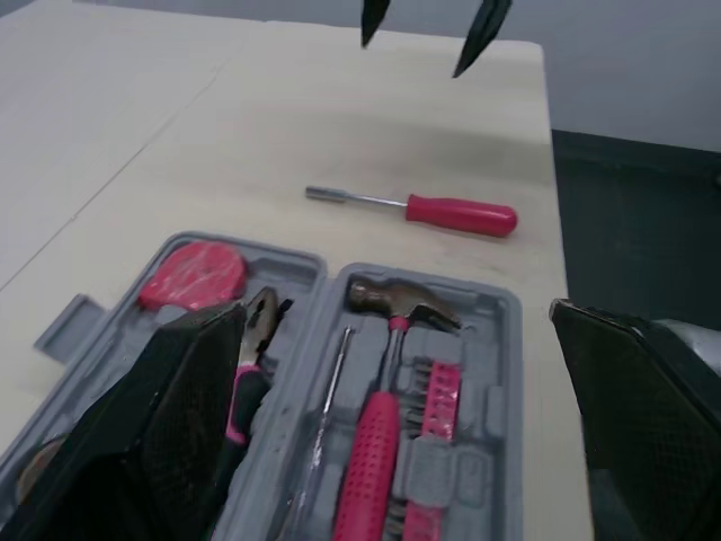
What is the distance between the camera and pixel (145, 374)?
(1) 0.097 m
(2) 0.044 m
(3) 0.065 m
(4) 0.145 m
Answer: (3)
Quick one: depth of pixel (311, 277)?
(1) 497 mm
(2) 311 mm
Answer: (2)
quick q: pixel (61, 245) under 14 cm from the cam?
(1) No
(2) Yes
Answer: (1)
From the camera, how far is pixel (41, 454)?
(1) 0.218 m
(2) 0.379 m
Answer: (1)
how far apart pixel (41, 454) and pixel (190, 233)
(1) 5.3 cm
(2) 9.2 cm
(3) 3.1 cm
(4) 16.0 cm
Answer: (4)
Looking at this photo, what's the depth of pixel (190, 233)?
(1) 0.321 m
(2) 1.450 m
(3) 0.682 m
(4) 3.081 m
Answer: (1)
